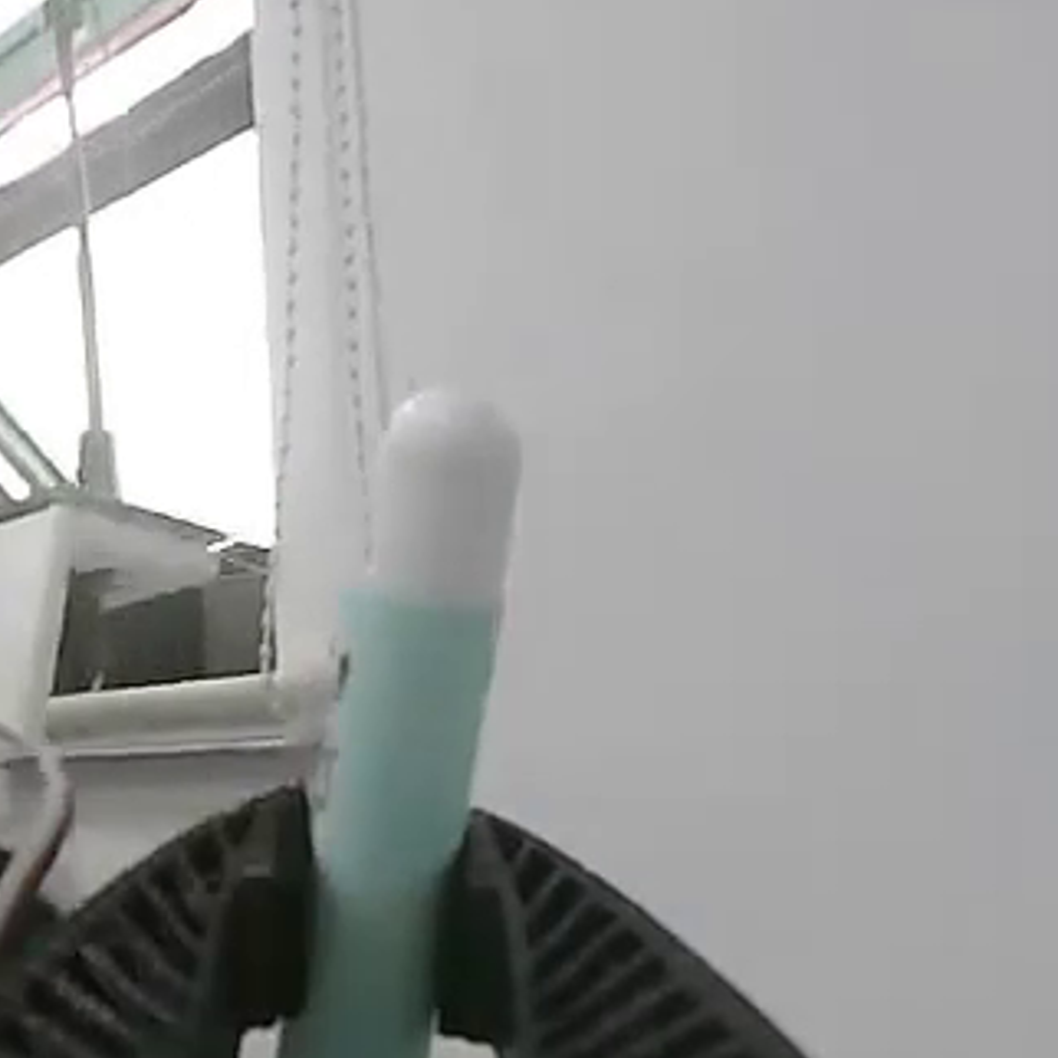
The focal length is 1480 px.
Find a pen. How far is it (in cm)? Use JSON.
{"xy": [386, 734], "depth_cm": 12.1}
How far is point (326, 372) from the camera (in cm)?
68.8
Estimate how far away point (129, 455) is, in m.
1.278
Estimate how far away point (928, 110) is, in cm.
47.1
